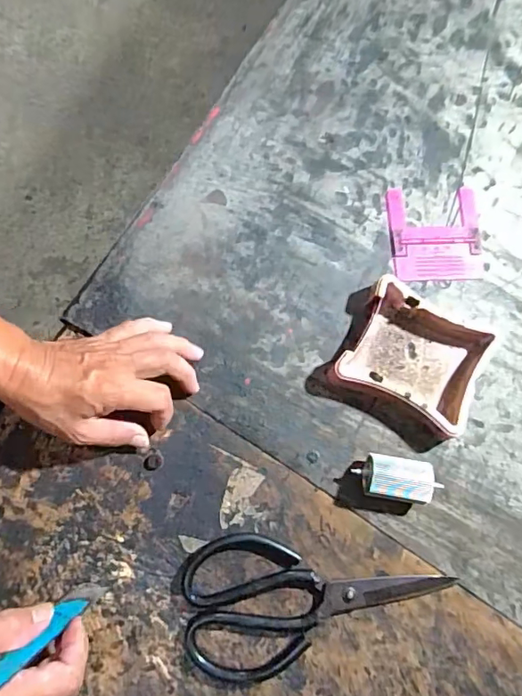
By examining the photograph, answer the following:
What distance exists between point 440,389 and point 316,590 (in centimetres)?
20.1

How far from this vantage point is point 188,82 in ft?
4.654

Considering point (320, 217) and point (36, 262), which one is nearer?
point (320, 217)

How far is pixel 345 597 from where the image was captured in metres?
0.401

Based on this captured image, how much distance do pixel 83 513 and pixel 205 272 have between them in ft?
0.775

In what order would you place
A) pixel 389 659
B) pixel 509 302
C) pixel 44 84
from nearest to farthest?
pixel 389 659
pixel 509 302
pixel 44 84

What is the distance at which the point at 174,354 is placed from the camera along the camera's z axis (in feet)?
1.364

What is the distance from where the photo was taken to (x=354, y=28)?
0.544 m

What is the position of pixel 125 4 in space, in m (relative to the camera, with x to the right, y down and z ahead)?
(-0.397, -1.007, 1.472)

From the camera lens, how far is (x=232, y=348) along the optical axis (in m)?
0.459

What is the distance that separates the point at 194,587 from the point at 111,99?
1396 mm

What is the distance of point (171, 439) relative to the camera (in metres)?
0.438

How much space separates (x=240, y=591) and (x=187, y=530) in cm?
6.5

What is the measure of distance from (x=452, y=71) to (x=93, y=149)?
109.6 centimetres

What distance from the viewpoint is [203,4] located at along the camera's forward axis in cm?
149.7

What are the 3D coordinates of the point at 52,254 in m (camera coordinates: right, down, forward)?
(-0.536, -0.239, 1.293)

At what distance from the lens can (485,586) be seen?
16.36 inches

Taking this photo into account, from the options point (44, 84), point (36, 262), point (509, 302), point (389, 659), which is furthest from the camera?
point (44, 84)

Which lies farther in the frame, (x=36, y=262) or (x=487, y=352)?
(x=36, y=262)

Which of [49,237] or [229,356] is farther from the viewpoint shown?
[49,237]

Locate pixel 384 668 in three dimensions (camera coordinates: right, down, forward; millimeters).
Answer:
(99, 257, 403)

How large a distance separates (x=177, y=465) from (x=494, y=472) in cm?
27.6

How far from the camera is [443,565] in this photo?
0.419 metres
